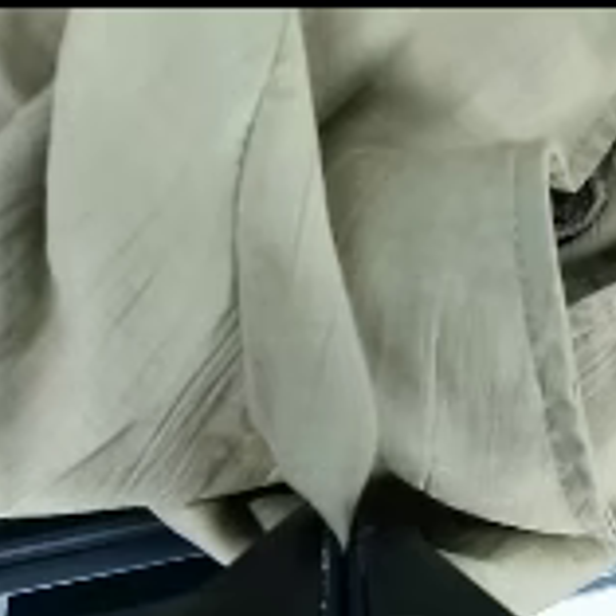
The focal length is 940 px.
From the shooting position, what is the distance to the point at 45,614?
28.4 cm

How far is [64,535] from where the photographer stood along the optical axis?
27.7 centimetres

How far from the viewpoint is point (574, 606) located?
33.5cm

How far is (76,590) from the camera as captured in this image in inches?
11.16
